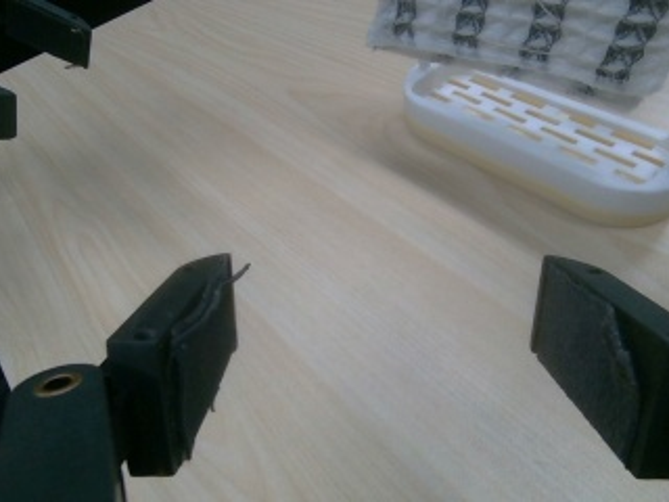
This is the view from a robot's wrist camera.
- Depth reading at the spot at (366, 283) (meters)? No need to be exact. Use a full sentence.
- Looking through the camera, the spot at (366, 283) is about 0.22 m away.
- How much distance lies between the spot at (431, 300) and the spot at (440, 431), point to point (meters)? No need to be exact. Use a full sentence.
- The Euclidean distance from the spot at (431, 300) to the spot at (440, 431) measures 0.06 m.
- is the cloth at (536, 32) behind the spot at (425, 189) depth-wise
- no
